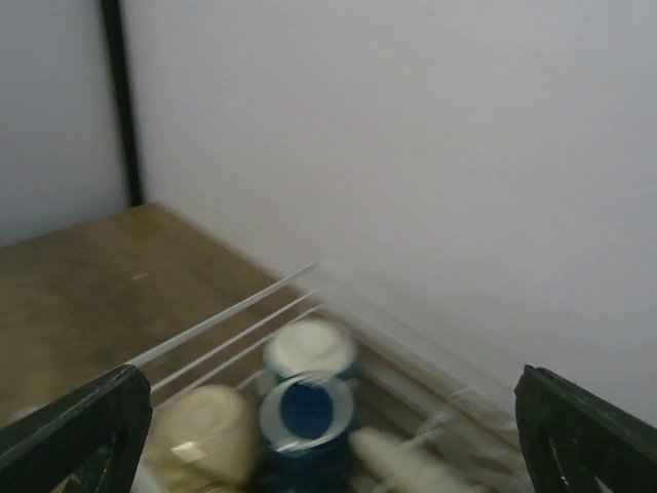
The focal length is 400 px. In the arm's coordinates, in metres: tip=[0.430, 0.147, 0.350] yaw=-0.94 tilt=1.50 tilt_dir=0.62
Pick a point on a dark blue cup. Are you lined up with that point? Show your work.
Dark blue cup: at (306, 411)
Spot straight below the gripper: below the image
Gap right in the image ~ 0.013 m
Gap up in the image ~ 0.169 m
Image right, in the arm's axes = (cos(yaw), sin(yaw)) = (cos(-0.94), sin(-0.94)) = (0.590, -0.808)
Image up, in the arm's axes = (-sin(yaw), cos(yaw)) = (0.808, 0.590)
Move = gap right * image right + gap up * image up = 0.013 * (0.590, -0.808) + 0.169 * (0.808, 0.590) = (0.144, 0.089) m
Target = tip + move = (0.430, 0.147) + (0.144, 0.089) = (0.574, 0.236) m
Distance to move = sqrt(0.144**2 + 0.089**2) = 0.169 m
Lined up (within 0.02 m)? 0.169 >= 0.02, so no
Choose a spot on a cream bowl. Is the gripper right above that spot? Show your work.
Cream bowl: at (205, 431)
Spot straight below the gripper: below the image
Gap right in the image ~ -0.072 m
Gap up in the image ~ 0.156 m
Image right, in the arm's axes = (cos(yaw), sin(yaw)) = (cos(-0.94), sin(-0.94)) = (0.590, -0.808)
Image up, in the arm's axes = (-sin(yaw), cos(yaw)) = (0.808, 0.590)
Move = gap right * image right + gap up * image up = -0.072 * (0.590, -0.808) + 0.156 * (0.808, 0.590) = (0.084, 0.150) m
Target = tip + move = (0.430, 0.147) + (0.084, 0.150) = (0.514, 0.297) m
Distance to move = sqrt(0.084**2 + 0.150**2) = 0.172 m
Lined up (within 0.02 m)? 0.172 >= 0.02, so no
